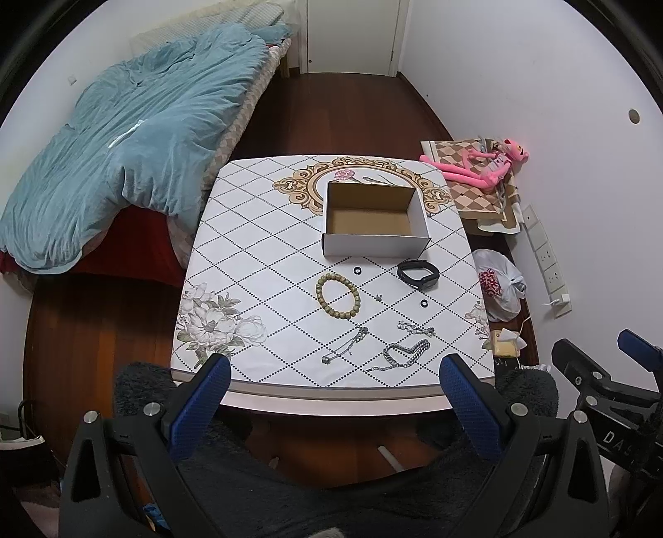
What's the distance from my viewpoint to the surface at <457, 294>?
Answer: 0.429 m
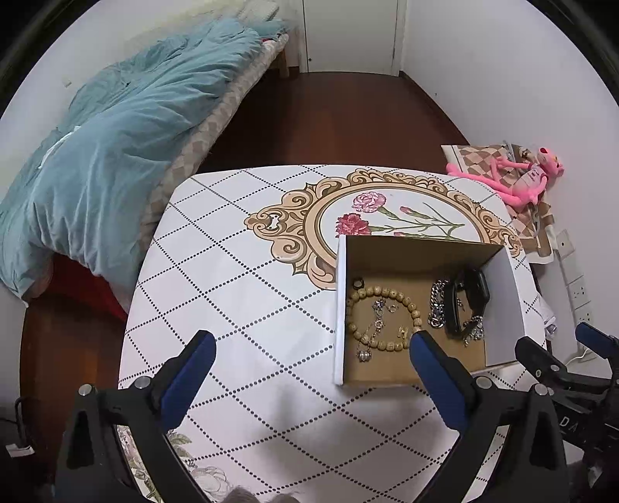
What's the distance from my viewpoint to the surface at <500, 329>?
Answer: 0.177 m
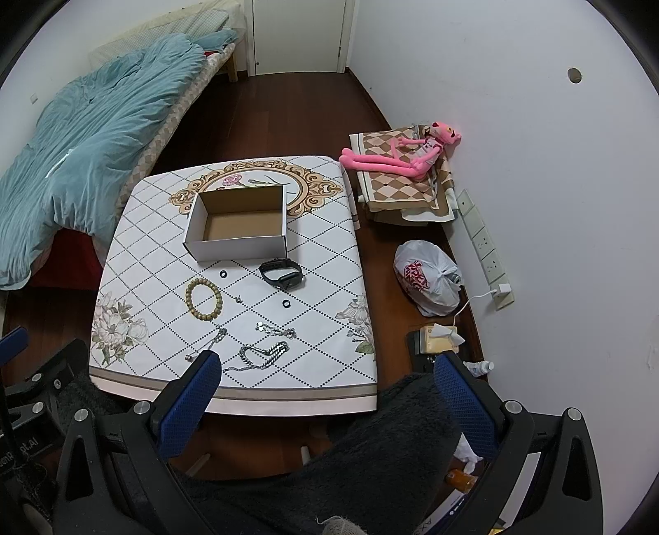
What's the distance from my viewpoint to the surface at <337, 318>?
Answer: 0.417 m
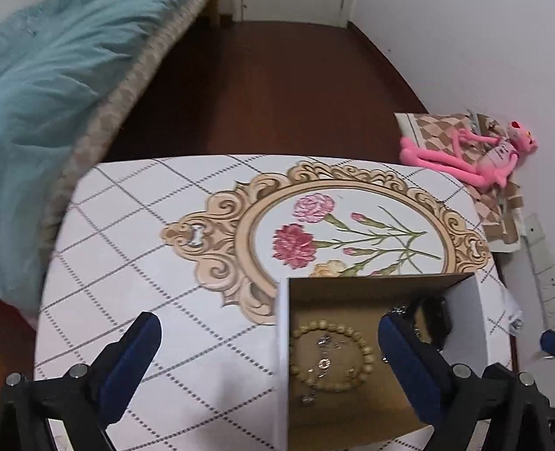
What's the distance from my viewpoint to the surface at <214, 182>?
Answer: 0.297 m
